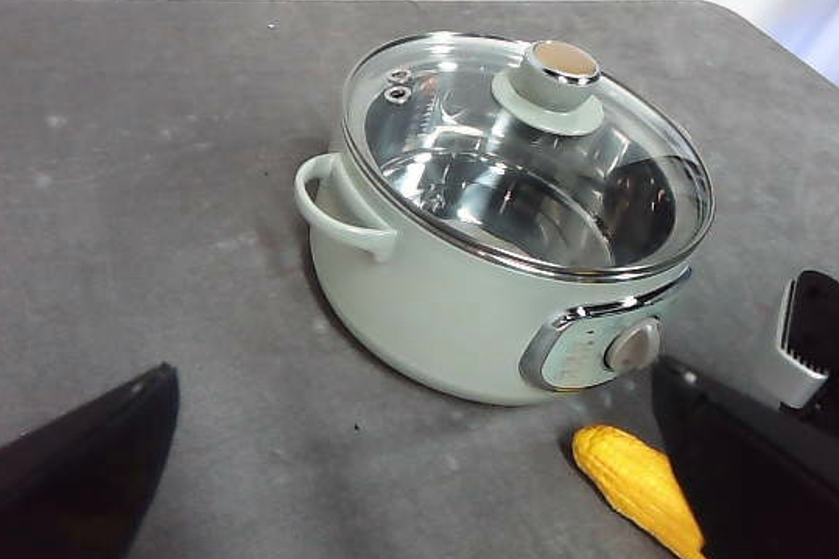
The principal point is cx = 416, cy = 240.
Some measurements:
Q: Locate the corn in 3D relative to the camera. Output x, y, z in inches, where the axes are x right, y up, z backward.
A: [4.9, -5.3, -15.7]
